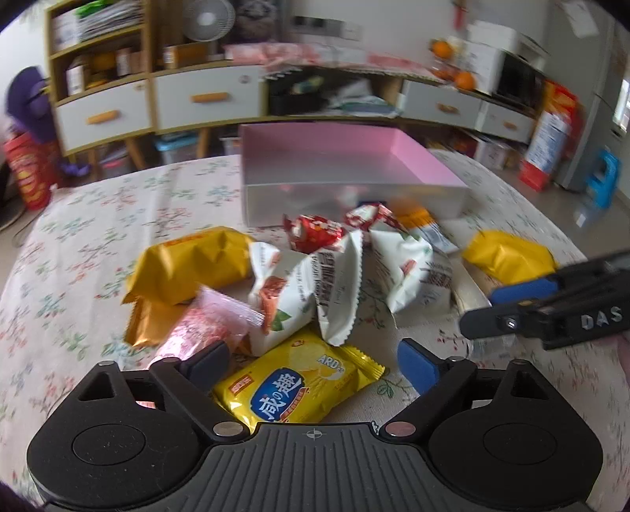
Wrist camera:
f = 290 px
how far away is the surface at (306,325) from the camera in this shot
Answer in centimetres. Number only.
18.9
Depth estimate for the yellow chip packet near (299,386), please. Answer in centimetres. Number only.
15.3
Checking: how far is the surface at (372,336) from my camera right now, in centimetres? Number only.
20.6
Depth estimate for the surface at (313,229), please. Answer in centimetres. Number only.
22.2
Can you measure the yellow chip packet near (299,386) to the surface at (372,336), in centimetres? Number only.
7.4
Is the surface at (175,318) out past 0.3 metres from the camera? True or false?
false
